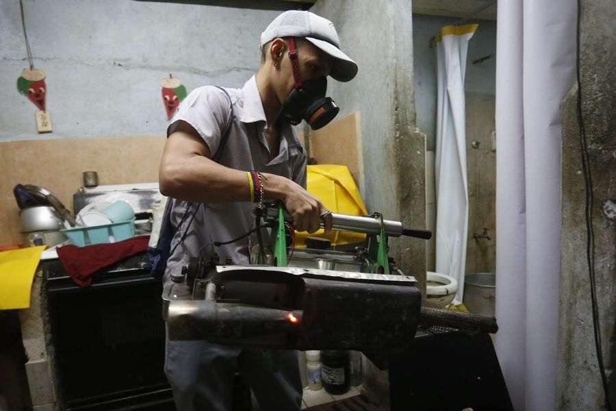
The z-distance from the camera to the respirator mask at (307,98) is 1.05 meters.
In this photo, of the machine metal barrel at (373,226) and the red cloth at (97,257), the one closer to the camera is the machine metal barrel.
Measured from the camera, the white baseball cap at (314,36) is 0.99 meters away.
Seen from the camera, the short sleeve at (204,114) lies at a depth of 0.91 meters.
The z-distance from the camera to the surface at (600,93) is 0.90 meters.
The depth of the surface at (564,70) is 1.02 meters.
